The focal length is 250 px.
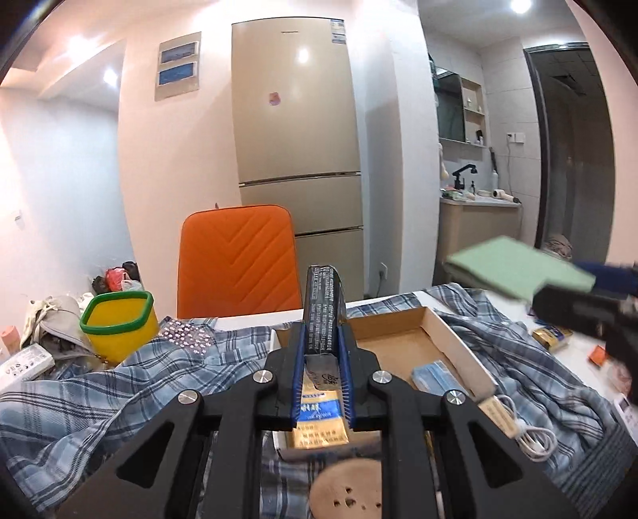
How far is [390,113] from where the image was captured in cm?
106.9

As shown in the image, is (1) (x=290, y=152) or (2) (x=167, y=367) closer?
(2) (x=167, y=367)

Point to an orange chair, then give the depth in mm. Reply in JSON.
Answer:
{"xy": [238, 260], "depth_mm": 619}

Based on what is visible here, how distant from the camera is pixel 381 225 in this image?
1.451 metres

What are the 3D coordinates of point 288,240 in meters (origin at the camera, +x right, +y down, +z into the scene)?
(-0.070, -0.063, 0.593)

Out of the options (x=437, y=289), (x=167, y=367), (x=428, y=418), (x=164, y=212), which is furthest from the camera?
(x=164, y=212)

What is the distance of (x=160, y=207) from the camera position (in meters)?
1.321

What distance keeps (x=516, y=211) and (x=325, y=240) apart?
1.451 meters

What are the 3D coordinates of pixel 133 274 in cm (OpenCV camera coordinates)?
(-202.6, 9.1, 213.6)

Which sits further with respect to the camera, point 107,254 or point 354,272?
point 107,254

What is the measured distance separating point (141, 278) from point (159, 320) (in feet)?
1.209

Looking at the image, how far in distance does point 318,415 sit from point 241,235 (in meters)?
0.496

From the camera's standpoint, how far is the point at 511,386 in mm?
214

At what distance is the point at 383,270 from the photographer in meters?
1.510

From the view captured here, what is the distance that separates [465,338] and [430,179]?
3.483 feet

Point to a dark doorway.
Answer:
[574, 152]

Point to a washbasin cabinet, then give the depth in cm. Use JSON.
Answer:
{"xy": [481, 228], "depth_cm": 127.8}

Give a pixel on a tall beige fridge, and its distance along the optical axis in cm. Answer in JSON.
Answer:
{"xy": [297, 132], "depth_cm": 89.0}

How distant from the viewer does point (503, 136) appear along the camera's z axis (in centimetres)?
138.2

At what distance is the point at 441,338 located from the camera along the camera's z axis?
1.026ft

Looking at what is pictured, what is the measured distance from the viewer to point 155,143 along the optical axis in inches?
45.81
